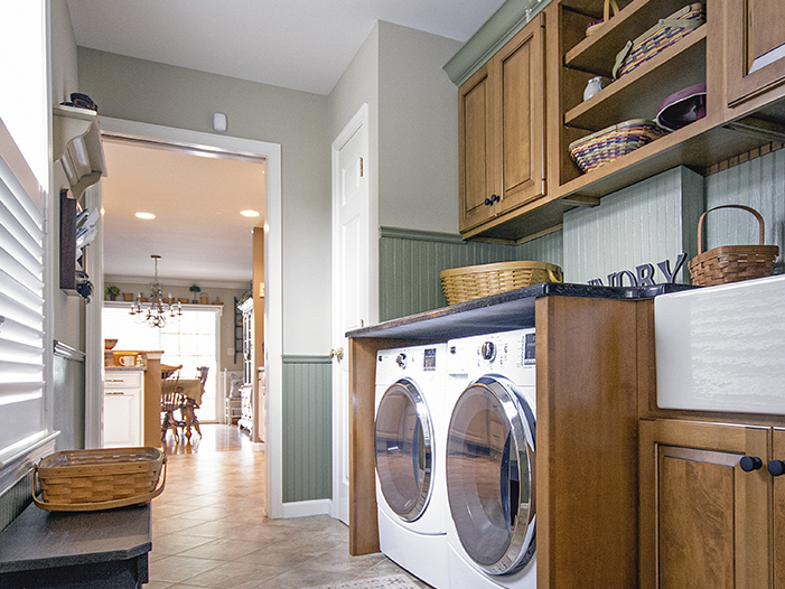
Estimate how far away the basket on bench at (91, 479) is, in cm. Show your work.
Edges: (32, 482), (166, 475)
Real size ≈ 32.8 cm
Size in pixels = √((166 - 32)² + (482 - 475)²) = 134 px
Focal length ≈ 650 px
Depth = focal length · real size / size in pixels = 650 · 32.8 / 134 = 159.1 cm
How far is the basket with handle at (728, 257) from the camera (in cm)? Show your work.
Edges: (690, 261), (776, 260)
Real size ≈ 20.5 cm
Size in pixels = √((776 - 690)² + (261 - 260)²) = 86 px
Depth = focal length · real size / size in pixels = 650 · 20.5 / 86 = 154.9 cm
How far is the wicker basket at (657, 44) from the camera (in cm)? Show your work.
Edges: (613, 67), (705, 5)
Real size ≈ 33.5 cm
Size in pixels = √((705 - 613)² + (67 - 5)²) = 111 px
Depth = focal length · real size / size in pixels = 650 · 33.5 / 111 = 196.2 cm
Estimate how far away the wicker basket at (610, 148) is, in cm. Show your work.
Edges: (572, 160), (656, 122)
Real size ≈ 30.3 cm
Size in pixels = √((656 - 572)² + (160 - 122)²) = 92 px
Depth = focal length · real size / size in pixels = 650 · 30.3 / 92 = 214.1 cm
